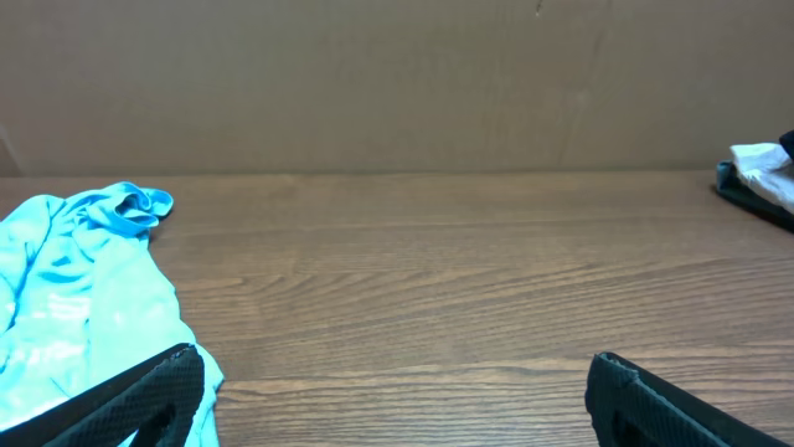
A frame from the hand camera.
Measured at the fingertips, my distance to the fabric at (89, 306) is thirty-five centimetres.
